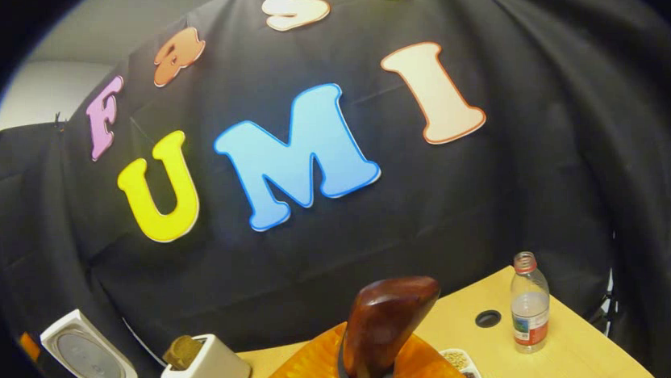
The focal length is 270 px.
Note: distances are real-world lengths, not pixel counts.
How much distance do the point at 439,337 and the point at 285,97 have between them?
2.317 feet

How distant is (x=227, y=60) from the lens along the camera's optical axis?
636 millimetres

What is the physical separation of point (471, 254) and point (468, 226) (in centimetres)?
8.1

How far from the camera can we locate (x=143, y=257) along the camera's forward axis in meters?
0.631

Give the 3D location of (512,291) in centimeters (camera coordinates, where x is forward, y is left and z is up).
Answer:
(28.0, -25.3, -16.3)

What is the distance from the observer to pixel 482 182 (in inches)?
21.68

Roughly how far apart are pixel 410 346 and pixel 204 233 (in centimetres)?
66.3

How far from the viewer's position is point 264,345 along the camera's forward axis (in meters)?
0.628

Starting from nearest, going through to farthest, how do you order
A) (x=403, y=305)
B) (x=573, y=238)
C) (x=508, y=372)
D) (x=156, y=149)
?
1. (x=403, y=305)
2. (x=508, y=372)
3. (x=573, y=238)
4. (x=156, y=149)

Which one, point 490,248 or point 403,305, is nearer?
point 403,305

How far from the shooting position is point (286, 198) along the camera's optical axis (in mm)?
603

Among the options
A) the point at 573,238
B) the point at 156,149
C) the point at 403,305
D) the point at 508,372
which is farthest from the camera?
the point at 156,149

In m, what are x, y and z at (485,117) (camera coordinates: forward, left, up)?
(0.547, -0.366, 0.214)

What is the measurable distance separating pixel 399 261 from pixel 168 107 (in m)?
0.838

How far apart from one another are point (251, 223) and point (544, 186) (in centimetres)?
76.8

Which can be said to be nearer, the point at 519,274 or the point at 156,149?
the point at 519,274

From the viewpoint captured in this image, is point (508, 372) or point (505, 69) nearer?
point (508, 372)

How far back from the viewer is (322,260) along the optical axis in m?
0.599

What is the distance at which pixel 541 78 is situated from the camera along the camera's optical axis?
493mm

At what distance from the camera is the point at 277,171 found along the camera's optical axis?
603 mm

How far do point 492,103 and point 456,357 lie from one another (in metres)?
0.656

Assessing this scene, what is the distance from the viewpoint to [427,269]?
1.867ft

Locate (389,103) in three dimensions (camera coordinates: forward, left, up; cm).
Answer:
(57.8, -12.2, 23.2)
